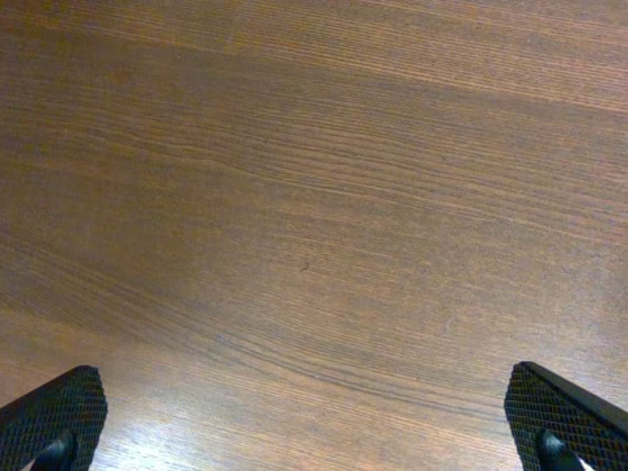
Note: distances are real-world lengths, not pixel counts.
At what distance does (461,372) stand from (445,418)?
0.133 feet

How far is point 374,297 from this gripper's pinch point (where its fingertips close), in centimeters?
27.4

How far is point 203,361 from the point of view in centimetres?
38.2

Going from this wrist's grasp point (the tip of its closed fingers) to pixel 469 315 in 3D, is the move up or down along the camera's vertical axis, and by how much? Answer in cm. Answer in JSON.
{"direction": "down", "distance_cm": 3.3}

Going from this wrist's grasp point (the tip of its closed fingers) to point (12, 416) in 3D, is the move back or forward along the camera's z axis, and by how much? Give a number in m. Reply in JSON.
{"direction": "back", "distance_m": 0.027}

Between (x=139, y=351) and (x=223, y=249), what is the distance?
125 mm

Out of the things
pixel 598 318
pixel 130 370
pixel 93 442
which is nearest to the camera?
pixel 93 442

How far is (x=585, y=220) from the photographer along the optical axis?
34.1 cm

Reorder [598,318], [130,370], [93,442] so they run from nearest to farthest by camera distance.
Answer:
[93,442]
[598,318]
[130,370]

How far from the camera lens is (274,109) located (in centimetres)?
37.8

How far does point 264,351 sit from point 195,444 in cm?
10.8

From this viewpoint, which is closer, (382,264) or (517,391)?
(517,391)

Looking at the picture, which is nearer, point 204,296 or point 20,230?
point 204,296

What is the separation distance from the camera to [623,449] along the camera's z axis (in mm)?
62

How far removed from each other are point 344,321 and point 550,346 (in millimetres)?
167

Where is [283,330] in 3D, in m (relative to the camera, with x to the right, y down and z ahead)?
(-0.027, 0.083, 0.373)

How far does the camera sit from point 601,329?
33.8 centimetres

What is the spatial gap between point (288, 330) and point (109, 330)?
0.563 feet

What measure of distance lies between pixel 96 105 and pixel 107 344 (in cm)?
22.8

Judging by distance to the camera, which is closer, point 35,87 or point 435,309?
point 435,309

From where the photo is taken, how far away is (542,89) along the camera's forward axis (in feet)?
1.14

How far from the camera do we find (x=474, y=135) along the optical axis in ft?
1.16

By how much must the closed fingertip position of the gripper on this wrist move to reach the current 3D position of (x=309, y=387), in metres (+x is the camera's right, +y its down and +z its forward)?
(-0.002, 0.099, 0.273)

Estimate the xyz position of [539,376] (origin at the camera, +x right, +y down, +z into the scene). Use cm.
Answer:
(4.5, 2.8, 8.4)

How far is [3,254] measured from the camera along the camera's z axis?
412 millimetres

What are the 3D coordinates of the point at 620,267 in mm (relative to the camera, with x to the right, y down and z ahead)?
(244, 26, 337)

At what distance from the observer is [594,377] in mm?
338
